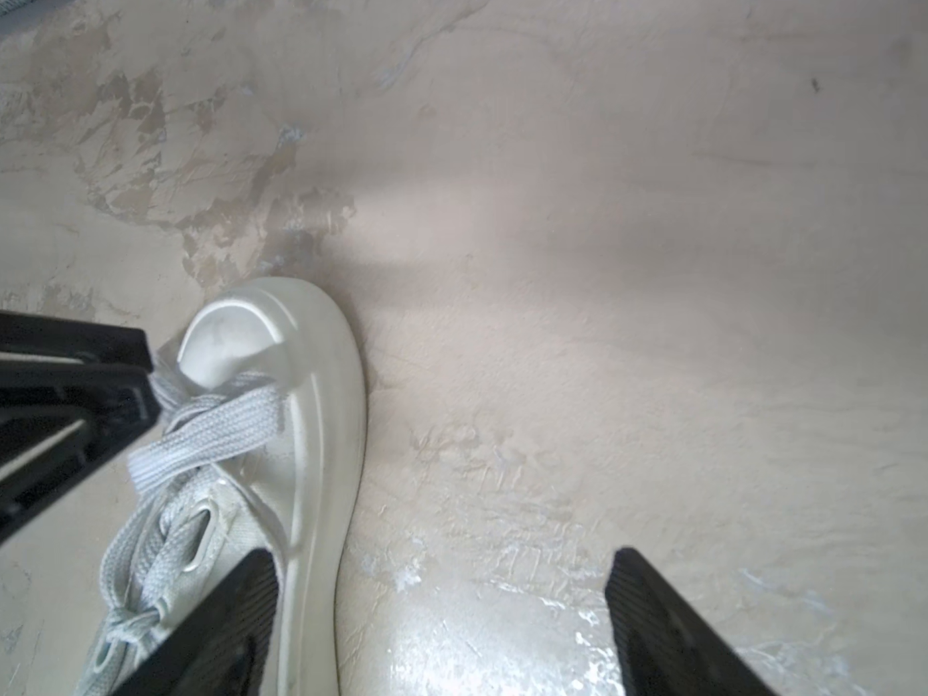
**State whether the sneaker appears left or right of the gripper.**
left

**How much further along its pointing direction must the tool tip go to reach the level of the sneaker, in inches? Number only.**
2.8

